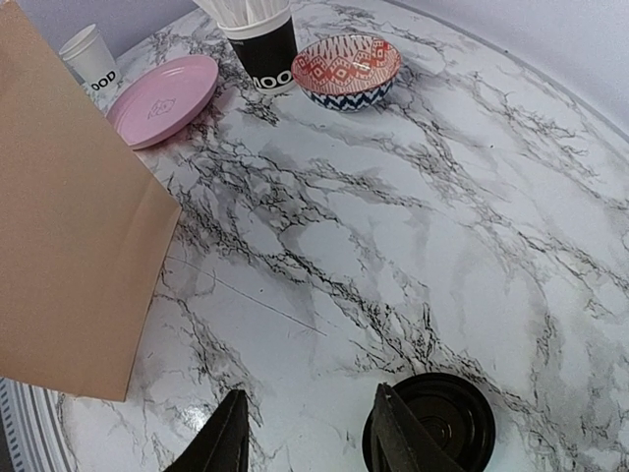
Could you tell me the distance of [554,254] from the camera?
237mm

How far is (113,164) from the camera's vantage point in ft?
0.803

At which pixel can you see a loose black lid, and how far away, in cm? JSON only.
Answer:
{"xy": [437, 426], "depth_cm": 19.5}

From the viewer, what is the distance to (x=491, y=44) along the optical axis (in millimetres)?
386

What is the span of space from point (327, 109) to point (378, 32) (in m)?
0.191

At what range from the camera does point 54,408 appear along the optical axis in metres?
0.260

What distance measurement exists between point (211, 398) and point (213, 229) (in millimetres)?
159

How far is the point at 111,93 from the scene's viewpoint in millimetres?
539

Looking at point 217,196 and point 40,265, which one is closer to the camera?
point 40,265

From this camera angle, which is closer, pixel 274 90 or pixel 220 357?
pixel 220 357

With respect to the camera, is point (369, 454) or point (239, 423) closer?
point (239, 423)

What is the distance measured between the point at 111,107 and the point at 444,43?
20.20 inches

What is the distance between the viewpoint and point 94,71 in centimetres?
50.2

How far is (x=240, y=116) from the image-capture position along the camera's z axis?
400 mm

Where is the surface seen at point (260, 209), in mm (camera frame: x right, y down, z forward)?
(-43, -23, 322)

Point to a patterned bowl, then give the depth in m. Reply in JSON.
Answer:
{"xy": [349, 69], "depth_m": 0.374}

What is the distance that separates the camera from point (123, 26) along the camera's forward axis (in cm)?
62.1

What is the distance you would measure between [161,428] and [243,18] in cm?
40.3

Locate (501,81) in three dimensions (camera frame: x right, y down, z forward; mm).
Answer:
(243, -190, 346)
